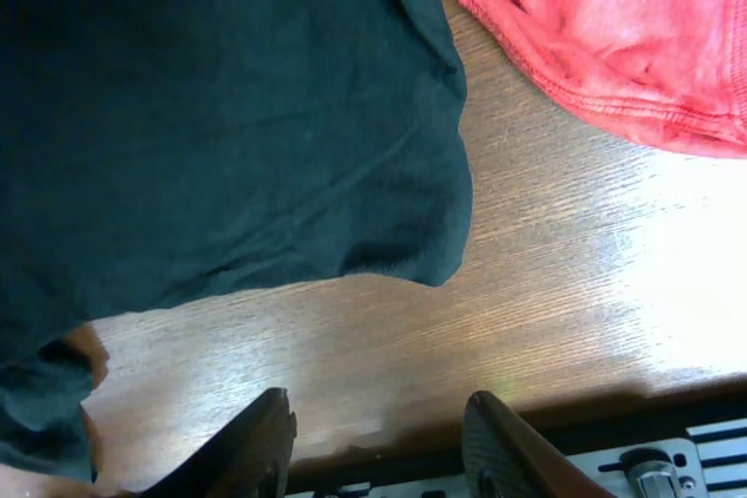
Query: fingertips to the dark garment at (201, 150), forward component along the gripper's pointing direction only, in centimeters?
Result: It's 17.5 cm.
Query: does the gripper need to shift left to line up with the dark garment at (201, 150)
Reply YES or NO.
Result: YES
